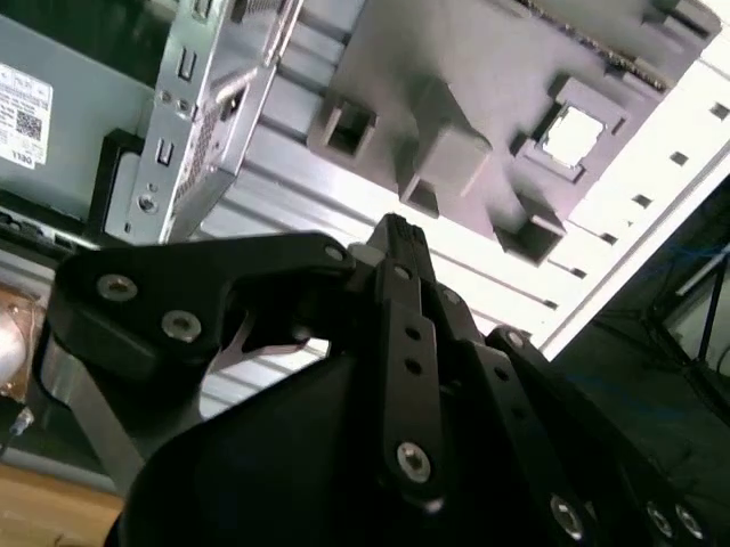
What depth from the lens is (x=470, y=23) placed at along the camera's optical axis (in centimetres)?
30.0

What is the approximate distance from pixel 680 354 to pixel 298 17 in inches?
49.35

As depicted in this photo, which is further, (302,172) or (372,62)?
(302,172)

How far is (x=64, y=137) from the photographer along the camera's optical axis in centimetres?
19.7

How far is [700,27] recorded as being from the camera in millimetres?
280

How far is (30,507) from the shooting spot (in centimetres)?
84.4

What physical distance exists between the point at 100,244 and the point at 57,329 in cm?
16.0

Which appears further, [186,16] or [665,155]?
[665,155]

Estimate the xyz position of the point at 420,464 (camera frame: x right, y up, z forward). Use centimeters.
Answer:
(0.8, -2.8, 6.6)

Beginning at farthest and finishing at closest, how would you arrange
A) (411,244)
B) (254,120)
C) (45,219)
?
(254,120) > (45,219) > (411,244)

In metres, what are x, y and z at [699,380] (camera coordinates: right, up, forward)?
(0.819, -0.266, 1.088)

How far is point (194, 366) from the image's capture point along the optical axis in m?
0.072

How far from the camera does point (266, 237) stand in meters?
0.110

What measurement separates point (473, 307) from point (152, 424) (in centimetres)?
38.7

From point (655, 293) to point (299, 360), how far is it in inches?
53.87

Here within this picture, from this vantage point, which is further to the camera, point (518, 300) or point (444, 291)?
point (518, 300)

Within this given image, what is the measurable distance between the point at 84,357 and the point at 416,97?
302 millimetres

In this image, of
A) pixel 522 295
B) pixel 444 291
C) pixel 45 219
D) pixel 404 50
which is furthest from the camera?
pixel 522 295

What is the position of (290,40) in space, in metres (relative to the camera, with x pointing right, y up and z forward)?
(-0.052, 0.163, 0.316)

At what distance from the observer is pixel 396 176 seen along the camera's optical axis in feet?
1.182

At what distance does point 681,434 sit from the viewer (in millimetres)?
1734

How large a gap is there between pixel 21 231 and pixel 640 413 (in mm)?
1970

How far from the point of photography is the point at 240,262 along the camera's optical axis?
9.7cm
